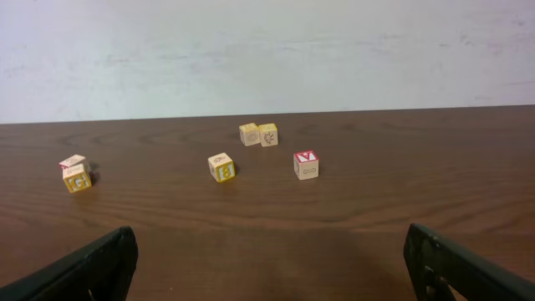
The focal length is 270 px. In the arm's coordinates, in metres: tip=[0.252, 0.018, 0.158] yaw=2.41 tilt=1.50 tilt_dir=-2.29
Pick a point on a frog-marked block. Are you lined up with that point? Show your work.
Frog-marked block: pixel (220, 162)
Going straight down, the gripper lands: below the image
Offset right in the image ≈ -0.082 m
Offset up in the image ≈ 0.271 m
Image right, in the arm's axes = (cos(yaw), sin(yaw)) = (cos(2.41), sin(2.41)) = (-0.744, 0.668)
Image up, in the arm's axes = (-sin(yaw), cos(yaw)) = (-0.668, -0.744)
Move = offset right × image right + offset up × image up = -0.082 × (-0.744, 0.668) + 0.271 × (-0.668, -0.744) = (-0.120, -0.256) m
New position = tip + move = (0.252, 0.018) + (-0.120, -0.256) = (0.132, -0.238) m
Length of the move = √((-0.120)² + (-0.256)²) = 0.283 m
Lined up (within 0.02 m)? 0.283 ≥ 0.02, so no
